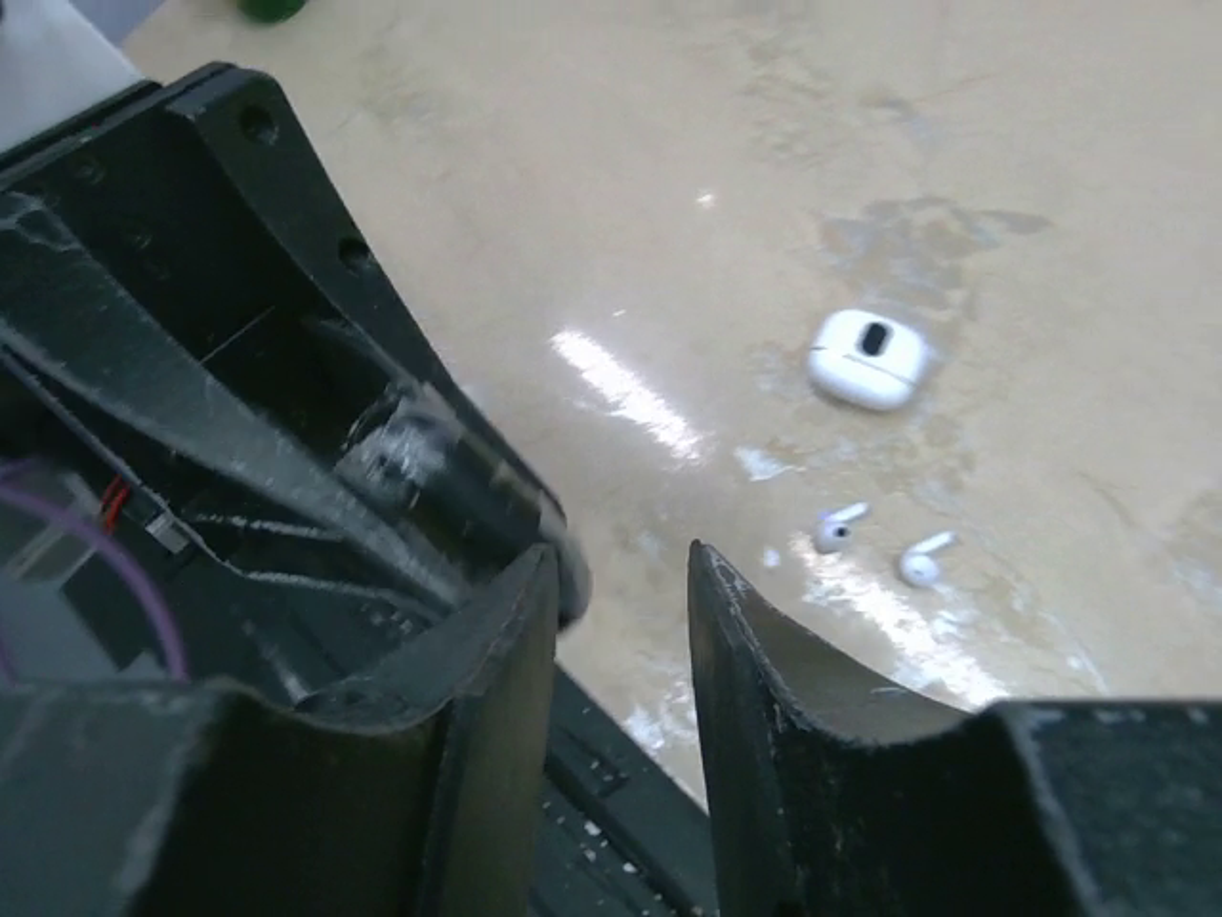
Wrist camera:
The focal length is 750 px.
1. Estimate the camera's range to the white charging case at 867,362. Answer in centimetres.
35.9
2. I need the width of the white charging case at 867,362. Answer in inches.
2.1
